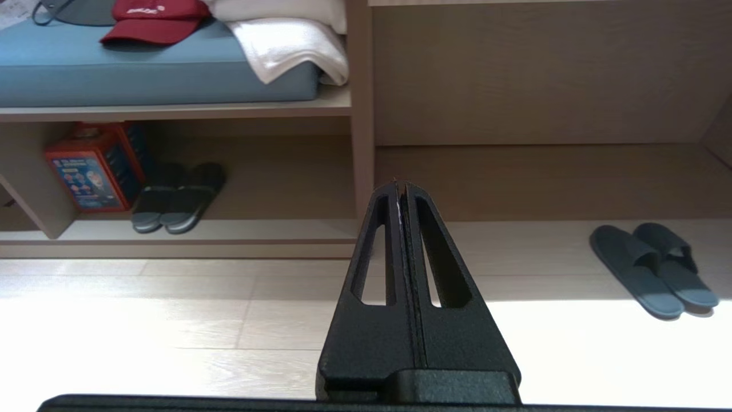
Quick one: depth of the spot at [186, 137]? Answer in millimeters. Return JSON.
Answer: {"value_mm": 1298}
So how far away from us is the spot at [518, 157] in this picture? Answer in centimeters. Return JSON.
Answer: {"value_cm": 127.8}
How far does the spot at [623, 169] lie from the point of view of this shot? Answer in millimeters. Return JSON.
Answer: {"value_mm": 1215}
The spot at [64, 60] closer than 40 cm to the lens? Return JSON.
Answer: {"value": false}
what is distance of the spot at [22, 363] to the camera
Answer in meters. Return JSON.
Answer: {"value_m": 0.782}
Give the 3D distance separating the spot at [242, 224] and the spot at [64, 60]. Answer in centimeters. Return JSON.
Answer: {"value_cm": 49.1}
